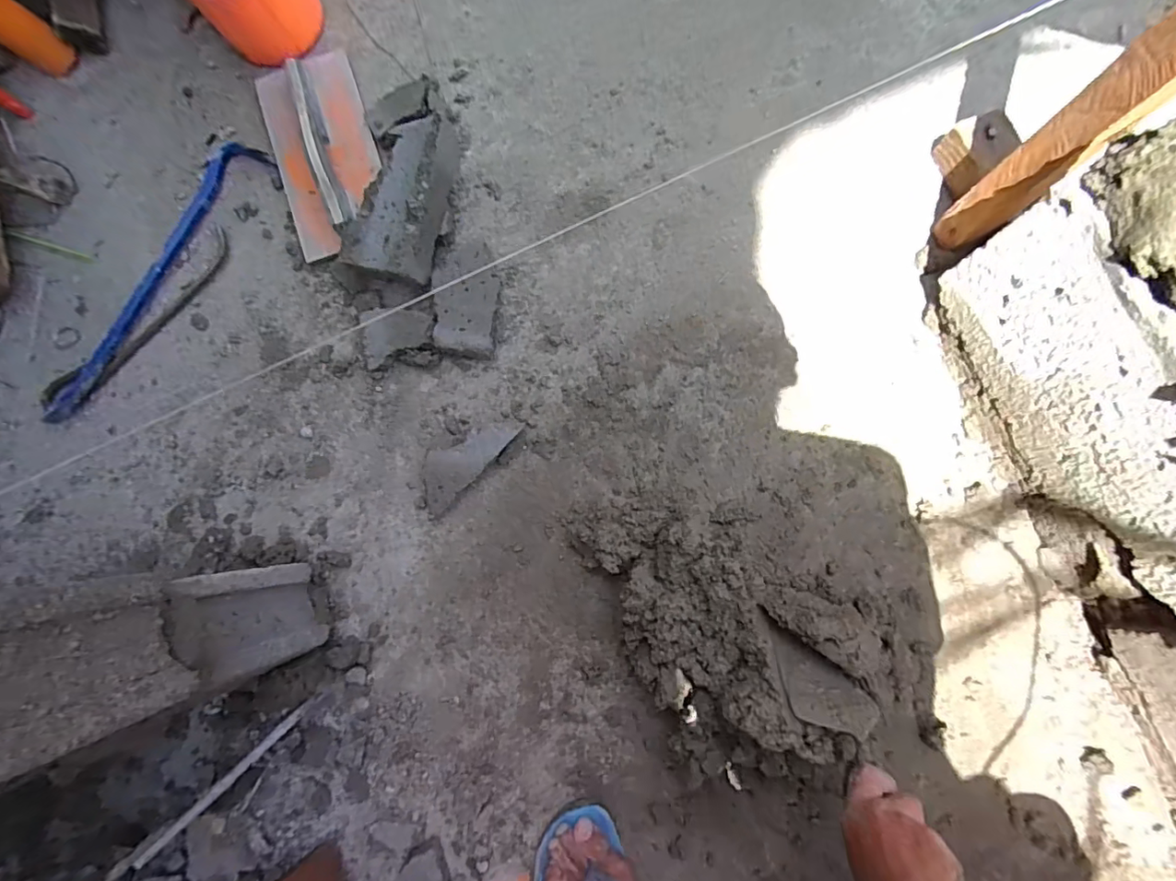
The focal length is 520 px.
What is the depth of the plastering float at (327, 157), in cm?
68.8
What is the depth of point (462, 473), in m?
0.608
